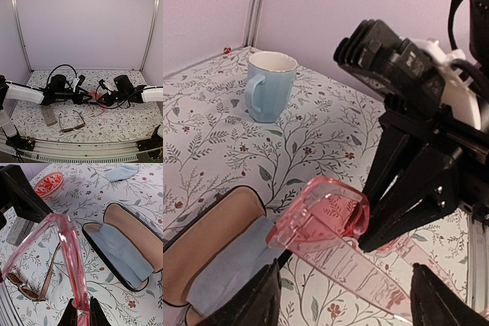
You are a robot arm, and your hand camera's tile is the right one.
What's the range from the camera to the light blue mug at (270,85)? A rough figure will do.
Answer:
34 centimetres
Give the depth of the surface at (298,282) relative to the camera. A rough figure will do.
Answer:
24 centimetres
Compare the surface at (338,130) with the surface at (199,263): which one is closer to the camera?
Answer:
the surface at (199,263)
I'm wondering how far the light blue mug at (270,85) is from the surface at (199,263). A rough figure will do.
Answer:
26 centimetres
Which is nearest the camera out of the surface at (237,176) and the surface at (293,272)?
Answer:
the surface at (293,272)
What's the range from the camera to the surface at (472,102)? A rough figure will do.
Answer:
11 centimetres
